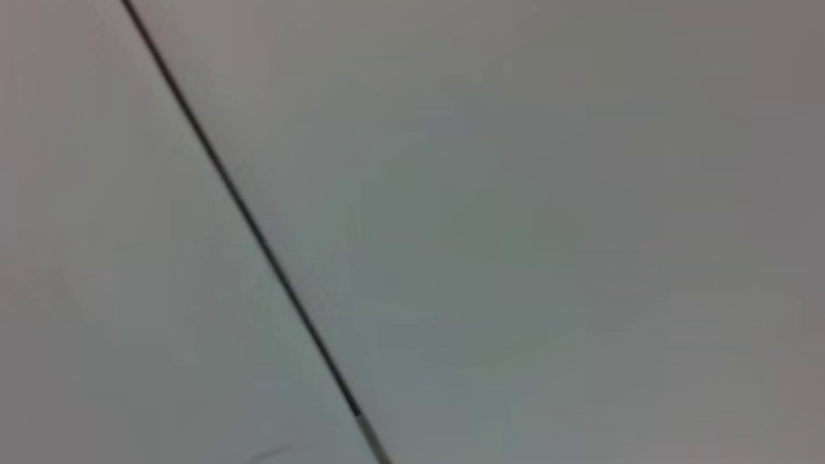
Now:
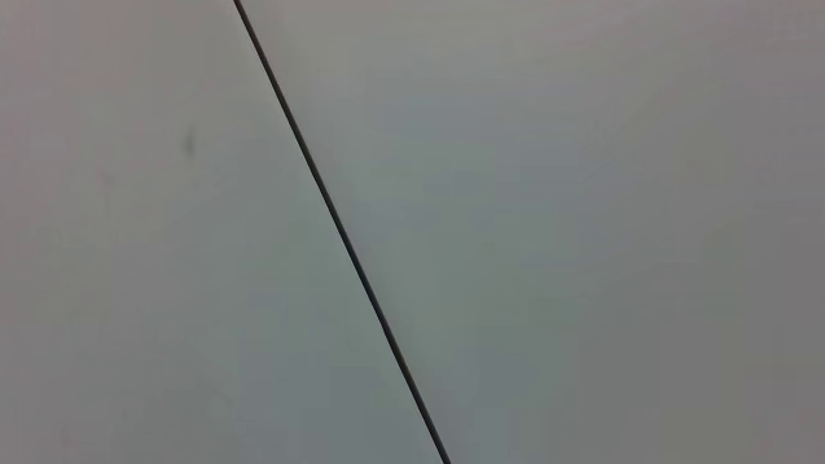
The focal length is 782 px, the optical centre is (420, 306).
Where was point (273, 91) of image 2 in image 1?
out of view
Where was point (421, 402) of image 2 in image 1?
[214, 150]
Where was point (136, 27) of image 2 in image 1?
out of view
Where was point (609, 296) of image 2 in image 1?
[427, 20]
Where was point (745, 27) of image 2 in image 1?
out of view
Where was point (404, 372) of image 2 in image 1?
[191, 114]
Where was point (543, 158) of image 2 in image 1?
out of view
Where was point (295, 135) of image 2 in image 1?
out of view
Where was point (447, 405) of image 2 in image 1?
[246, 151]
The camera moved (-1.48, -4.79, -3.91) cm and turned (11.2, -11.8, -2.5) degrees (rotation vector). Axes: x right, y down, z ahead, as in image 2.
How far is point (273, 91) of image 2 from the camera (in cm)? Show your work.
In image 1: out of view, so can't triangulate
Depth by eye ≈ 41.4 cm
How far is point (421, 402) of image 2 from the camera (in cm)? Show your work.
In image 1: (214, 150)
Lens distortion: small
Without the rotation = (214, 150) rotated by (-11.2, 11.8, 2.5) degrees = (386, 303)
Shift in y = 303 − 402 = -99 px
Pixels from centre = 303 − 306 = -3 px
Depth = (focal length × move down − pixels from centre × move ahead) / shift = (782 × (-4.79) − (-3) × (-3.91)) / (-99) = (-3745.78 − 11.73) / (-99) = -3757.51 / (-99) = 38.0 cm
